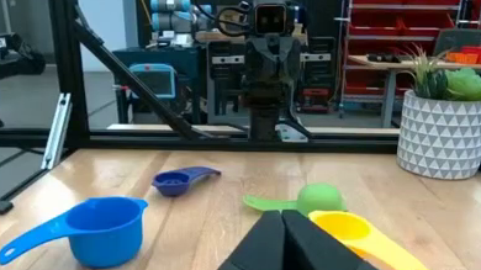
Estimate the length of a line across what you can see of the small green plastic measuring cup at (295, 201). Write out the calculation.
Real size ≈ 11.5 cm
Opposite edges: (251, 207), (341, 195)
Apparent size = sqrt((341 - 251)^2 + (207 - 195)^2) = 91 px
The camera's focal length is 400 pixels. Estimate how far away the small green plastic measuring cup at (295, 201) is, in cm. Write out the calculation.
Depth = focal length * real size / apparent size = 400 * 11.5 / 91 = 50.5 cm
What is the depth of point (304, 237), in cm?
8.6
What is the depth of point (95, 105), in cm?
358.7
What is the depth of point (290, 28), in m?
0.588
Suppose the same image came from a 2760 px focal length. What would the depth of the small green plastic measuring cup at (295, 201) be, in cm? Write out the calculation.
Depth = focal length * real size / apparent size = 2760 * 11.5 / 91 = 348.8 cm
